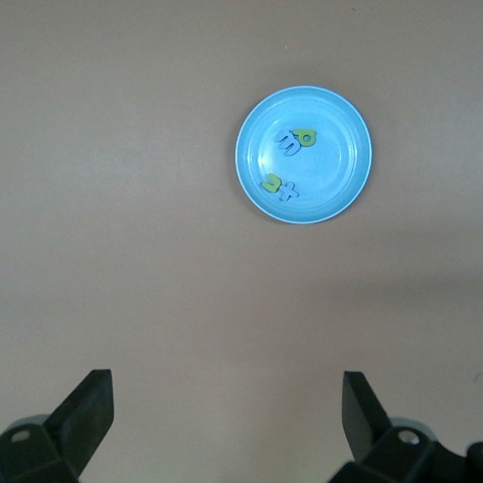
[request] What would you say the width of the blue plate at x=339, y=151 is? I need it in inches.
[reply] around 7.9 in
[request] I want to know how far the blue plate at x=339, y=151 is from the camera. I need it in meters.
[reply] around 0.582 m
